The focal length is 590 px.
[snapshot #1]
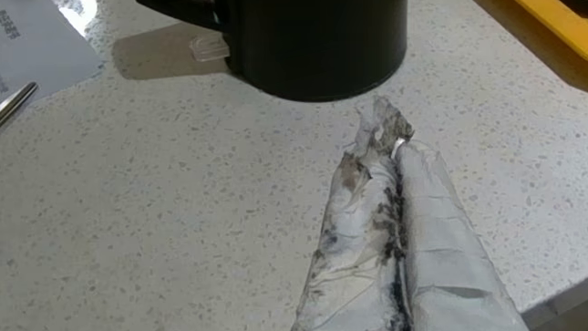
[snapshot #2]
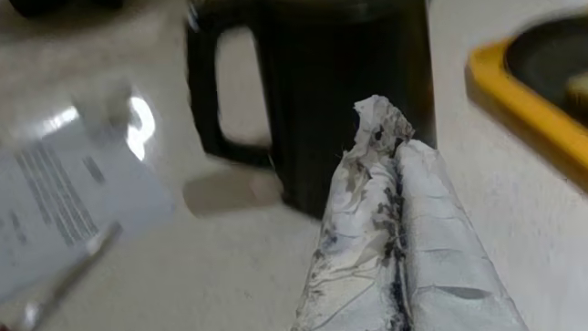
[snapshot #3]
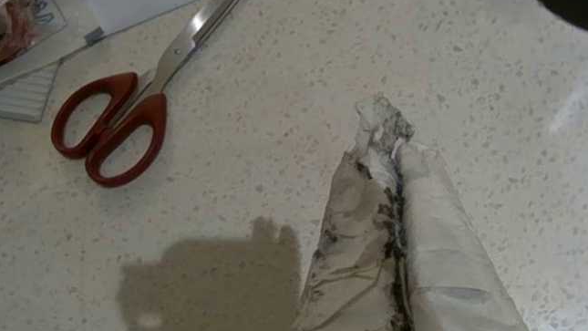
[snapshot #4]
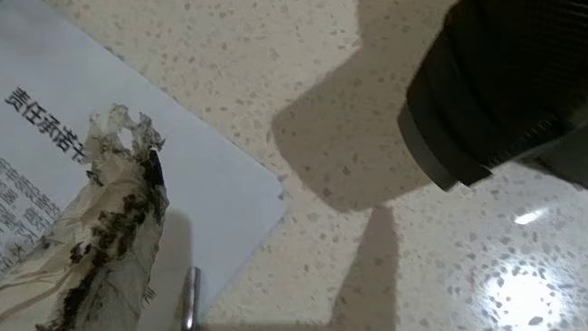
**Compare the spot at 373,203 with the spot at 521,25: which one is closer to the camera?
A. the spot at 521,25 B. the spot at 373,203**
A. the spot at 521,25

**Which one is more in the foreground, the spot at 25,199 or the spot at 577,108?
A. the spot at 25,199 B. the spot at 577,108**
B. the spot at 577,108

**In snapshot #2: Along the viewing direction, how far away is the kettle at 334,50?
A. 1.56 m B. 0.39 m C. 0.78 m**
B. 0.39 m

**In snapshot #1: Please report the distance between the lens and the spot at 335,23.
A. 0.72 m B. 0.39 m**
B. 0.39 m

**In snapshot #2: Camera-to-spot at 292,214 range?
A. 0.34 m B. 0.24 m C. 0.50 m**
C. 0.50 m

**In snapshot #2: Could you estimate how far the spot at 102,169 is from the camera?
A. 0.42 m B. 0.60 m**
B. 0.60 m

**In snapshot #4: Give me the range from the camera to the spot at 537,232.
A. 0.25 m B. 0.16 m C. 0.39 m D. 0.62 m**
A. 0.25 m

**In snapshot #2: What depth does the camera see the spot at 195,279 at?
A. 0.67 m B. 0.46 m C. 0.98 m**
B. 0.46 m

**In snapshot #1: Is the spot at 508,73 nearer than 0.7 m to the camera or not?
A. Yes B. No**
A. Yes

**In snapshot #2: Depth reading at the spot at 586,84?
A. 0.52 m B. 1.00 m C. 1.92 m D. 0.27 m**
A. 0.52 m

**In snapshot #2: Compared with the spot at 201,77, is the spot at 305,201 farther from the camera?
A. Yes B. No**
A. Yes

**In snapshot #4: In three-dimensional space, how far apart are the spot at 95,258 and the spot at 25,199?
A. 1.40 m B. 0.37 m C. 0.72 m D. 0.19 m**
D. 0.19 m

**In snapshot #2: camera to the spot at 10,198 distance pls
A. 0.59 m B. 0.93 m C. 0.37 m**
A. 0.59 m

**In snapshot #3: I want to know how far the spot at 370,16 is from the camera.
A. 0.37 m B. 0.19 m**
A. 0.37 m

